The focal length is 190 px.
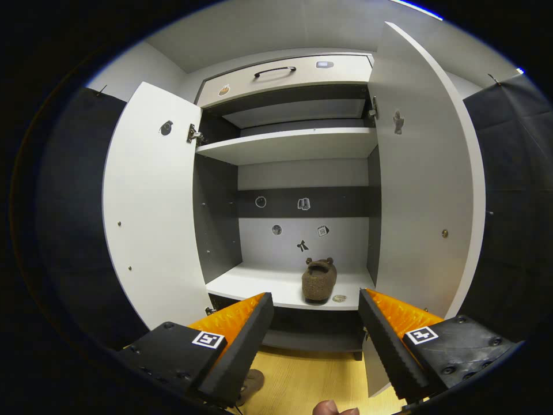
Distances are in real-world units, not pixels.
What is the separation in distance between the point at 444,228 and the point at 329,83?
17.20 inches

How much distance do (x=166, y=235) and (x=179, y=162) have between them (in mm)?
202

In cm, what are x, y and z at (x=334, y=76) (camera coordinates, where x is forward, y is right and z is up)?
(33.1, 12.3, 37.1)

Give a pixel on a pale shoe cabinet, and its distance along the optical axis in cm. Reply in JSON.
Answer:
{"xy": [286, 147], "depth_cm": 48.5}

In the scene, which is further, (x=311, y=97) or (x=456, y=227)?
(x=311, y=97)

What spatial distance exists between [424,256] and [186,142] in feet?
1.823

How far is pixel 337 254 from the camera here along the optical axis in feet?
2.081

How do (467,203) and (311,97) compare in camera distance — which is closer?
(467,203)

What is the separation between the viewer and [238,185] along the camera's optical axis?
0.744 metres

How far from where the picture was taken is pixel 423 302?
0.416 ft

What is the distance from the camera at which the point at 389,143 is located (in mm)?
261

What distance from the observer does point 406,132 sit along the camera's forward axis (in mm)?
181

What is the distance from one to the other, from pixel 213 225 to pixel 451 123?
0.619 m

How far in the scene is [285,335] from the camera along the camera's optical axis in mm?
458

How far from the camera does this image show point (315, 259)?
660 mm

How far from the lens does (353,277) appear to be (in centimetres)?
50.6

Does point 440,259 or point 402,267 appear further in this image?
point 402,267

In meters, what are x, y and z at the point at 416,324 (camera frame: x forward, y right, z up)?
(0.059, 0.072, -0.074)
